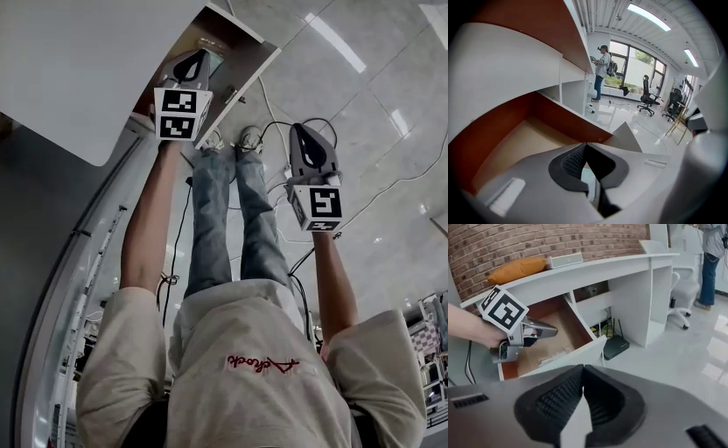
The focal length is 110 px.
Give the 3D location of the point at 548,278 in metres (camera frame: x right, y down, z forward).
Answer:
(-0.128, -0.179, 0.297)

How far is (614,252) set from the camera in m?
0.900

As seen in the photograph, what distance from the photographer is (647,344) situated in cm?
95.0

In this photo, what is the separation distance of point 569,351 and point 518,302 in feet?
0.889

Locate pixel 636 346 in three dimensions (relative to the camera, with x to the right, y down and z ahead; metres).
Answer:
(0.439, 0.110, 0.964)

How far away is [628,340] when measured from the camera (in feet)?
3.387

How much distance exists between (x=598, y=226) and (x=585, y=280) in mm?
857

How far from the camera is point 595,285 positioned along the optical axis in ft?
3.077

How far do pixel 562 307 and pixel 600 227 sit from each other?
0.925 metres

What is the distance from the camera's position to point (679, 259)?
32.93 inches

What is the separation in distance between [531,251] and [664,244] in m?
1.522

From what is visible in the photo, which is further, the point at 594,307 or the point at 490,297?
the point at 594,307

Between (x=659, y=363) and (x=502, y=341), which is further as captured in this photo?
(x=659, y=363)

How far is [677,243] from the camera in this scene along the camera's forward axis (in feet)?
3.617

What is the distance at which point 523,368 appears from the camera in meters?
0.364

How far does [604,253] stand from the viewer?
85.8 cm

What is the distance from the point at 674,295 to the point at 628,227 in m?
0.935

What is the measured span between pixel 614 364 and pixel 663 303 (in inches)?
27.43

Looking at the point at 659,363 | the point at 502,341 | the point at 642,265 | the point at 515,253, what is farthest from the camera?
the point at 659,363

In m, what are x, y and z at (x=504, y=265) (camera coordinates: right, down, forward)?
(-0.510, -0.395, 0.457)

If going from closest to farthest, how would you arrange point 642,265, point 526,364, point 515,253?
point 526,364 → point 642,265 → point 515,253

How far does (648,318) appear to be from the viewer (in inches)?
28.77

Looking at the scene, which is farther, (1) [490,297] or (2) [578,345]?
(2) [578,345]
